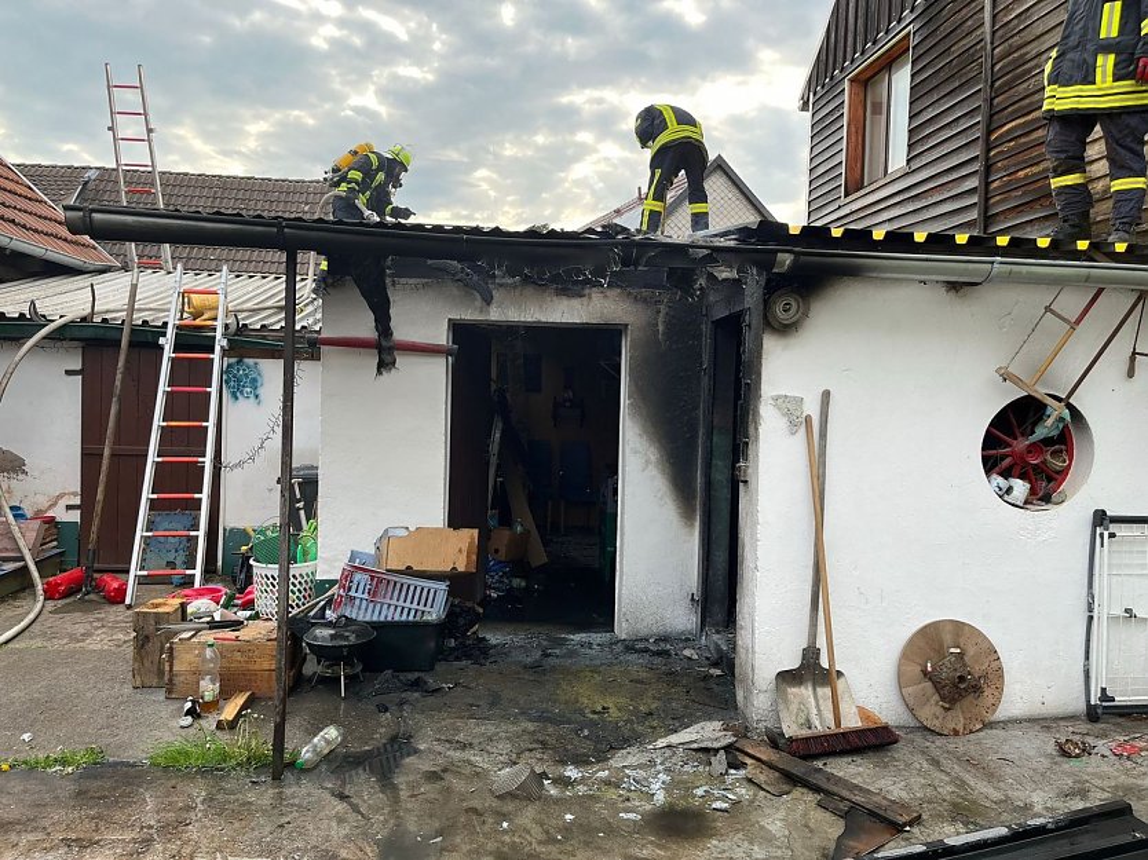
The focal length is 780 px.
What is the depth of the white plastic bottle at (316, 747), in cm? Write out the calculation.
Endpoints: (296, 767), (341, 728)
Physical span ≈ 33.0 cm
Span in pixels = √((341 − 296)² + (767 − 728)²) = 60 px
Depth = focal length × physical span / span in pixels = 780 × 33.0 / 60 = 429.0 cm
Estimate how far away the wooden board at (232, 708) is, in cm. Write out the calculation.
Endpoints: (244, 691), (221, 729)
Physical span ≈ 27.6 cm
Span in pixels = √((244 − 221)² + (729 − 691)²) = 44 px
Depth = focal length × physical span / span in pixels = 780 × 27.6 / 44 = 489.3 cm
